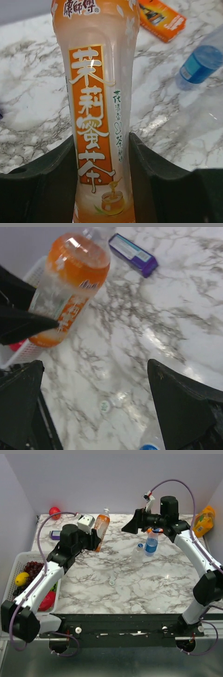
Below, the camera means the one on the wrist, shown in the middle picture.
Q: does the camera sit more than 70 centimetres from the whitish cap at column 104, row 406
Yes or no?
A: No.
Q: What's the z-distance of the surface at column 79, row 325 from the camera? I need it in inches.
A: About 23.0 inches.
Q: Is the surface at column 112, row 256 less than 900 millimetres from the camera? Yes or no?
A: Yes.
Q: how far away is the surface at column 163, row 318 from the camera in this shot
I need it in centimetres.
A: About 45.4 centimetres.
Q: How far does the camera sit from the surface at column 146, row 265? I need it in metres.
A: About 0.483 metres.
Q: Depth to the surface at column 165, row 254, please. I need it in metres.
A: About 0.511 metres.
